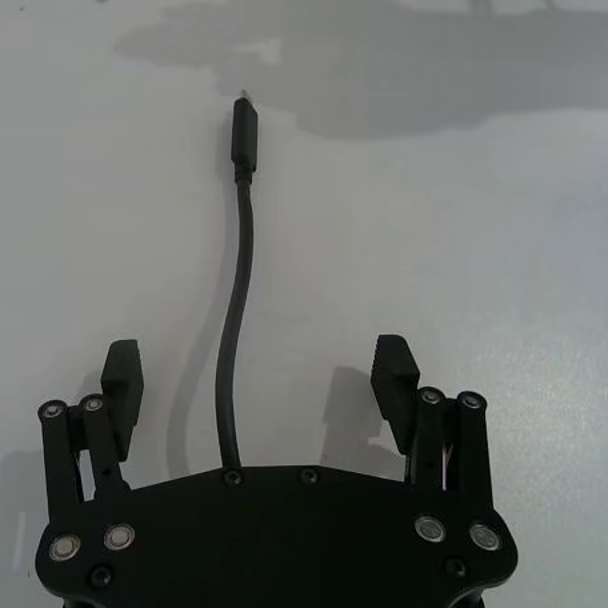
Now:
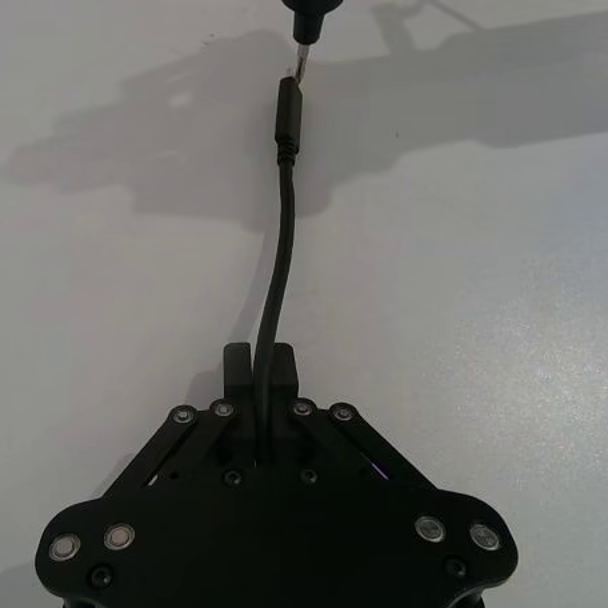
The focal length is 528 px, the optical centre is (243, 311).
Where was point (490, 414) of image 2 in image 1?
hidden
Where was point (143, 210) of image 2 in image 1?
[128, 233]
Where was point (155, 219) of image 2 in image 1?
[139, 242]
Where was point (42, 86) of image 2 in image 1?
[29, 107]
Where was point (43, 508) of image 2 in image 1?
[21, 533]
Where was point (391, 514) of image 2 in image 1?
on the gripper
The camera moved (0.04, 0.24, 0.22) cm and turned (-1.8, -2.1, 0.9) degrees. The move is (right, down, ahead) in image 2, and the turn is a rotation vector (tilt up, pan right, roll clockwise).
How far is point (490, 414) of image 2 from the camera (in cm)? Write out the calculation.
Match in image 1: hidden, so can't triangulate
Estimated depth ≈ 14.1 cm
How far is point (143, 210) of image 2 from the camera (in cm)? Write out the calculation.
Match in image 1: (128, 233)
Lens distortion: small
Without the rotation = (128, 233) rotated by (1.8, 2.1, -0.9) degrees = (146, 218)
Parallax in y = 218 - 210 = 8 px, too small to triangulate
Estimated depth ≈ 16.4 cm
